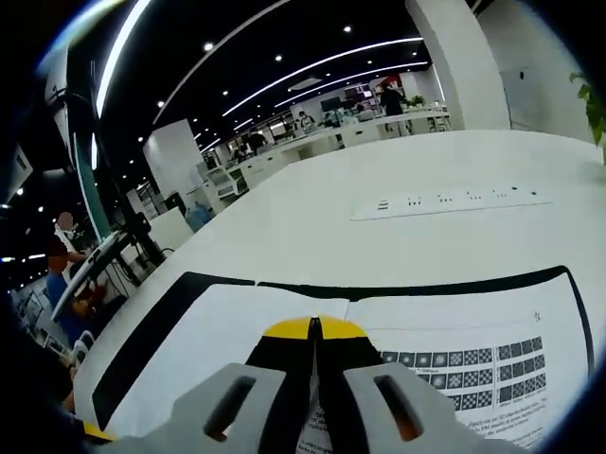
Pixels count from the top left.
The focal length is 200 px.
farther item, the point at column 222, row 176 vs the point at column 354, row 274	the point at column 222, row 176
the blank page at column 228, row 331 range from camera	15 centimeters
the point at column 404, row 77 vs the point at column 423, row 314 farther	the point at column 404, row 77
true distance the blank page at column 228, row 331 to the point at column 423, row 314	15 centimeters
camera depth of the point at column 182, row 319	18 centimeters
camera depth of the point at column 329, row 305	13 centimeters
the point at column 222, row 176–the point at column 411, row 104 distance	467 centimeters
